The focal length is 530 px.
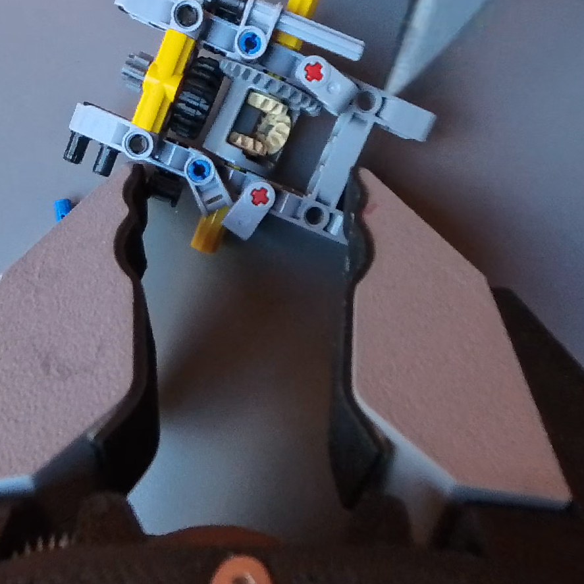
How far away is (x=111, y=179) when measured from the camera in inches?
4.63

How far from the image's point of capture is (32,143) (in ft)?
0.475

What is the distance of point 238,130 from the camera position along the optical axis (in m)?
0.132

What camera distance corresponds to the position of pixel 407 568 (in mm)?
57

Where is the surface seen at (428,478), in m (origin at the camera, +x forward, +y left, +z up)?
(0.069, -0.016, -0.021)

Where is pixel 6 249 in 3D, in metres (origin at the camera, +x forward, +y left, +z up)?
(0.141, 0.080, 0.013)

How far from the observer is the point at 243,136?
13.0 centimetres

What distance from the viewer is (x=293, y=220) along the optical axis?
137mm

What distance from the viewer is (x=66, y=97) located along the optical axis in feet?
0.483

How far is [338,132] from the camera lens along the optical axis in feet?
0.436

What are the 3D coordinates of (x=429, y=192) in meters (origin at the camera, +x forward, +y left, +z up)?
(0.156, -0.040, 0.031)

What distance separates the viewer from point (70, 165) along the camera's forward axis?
0.477 ft
